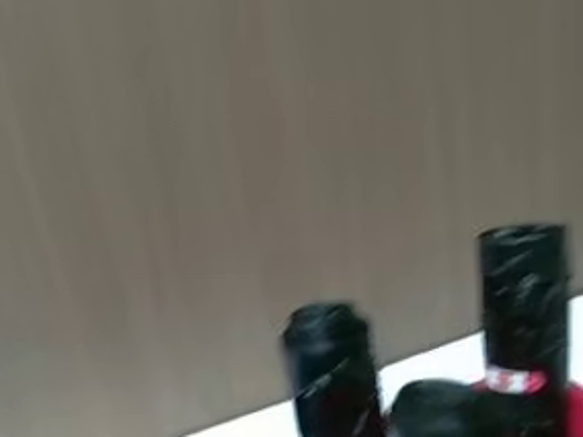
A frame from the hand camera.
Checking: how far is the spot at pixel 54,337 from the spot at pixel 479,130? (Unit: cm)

34.1 cm

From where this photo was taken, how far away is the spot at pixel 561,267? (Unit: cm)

41.0 cm

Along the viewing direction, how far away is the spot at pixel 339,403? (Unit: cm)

36.0 cm

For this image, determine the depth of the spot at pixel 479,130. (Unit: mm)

617 mm

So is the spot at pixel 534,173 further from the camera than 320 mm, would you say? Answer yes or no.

yes

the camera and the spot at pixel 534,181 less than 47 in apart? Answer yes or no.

yes

